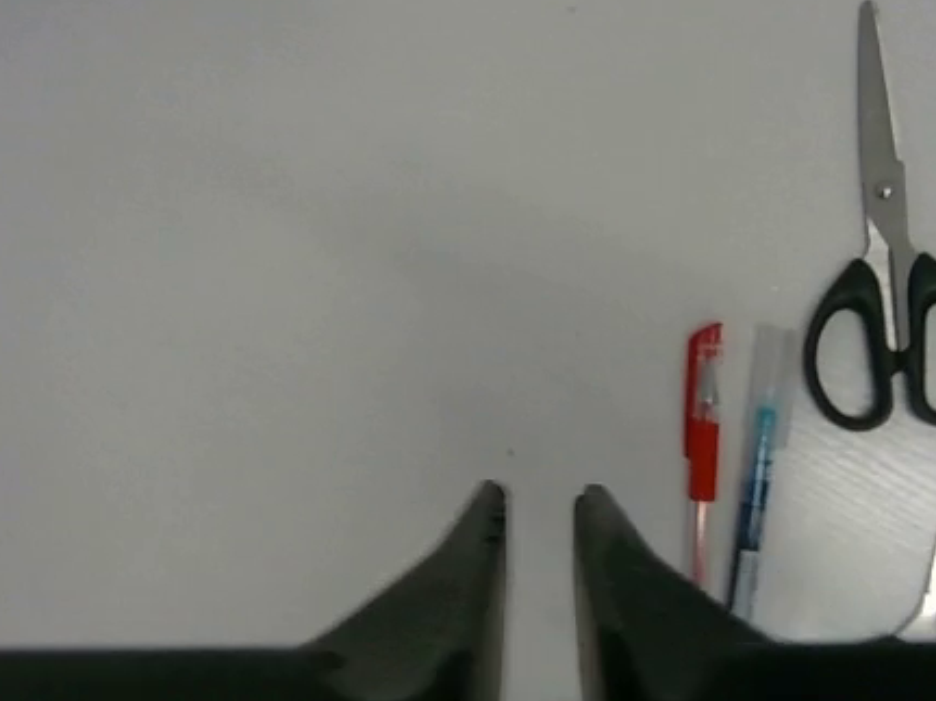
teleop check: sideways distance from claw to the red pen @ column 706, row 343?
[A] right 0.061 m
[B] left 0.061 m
A
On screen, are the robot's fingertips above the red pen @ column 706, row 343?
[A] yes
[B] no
B
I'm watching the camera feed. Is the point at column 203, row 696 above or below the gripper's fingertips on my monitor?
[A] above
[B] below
B
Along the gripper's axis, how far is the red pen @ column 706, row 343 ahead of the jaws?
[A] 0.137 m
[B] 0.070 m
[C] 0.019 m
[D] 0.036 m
A
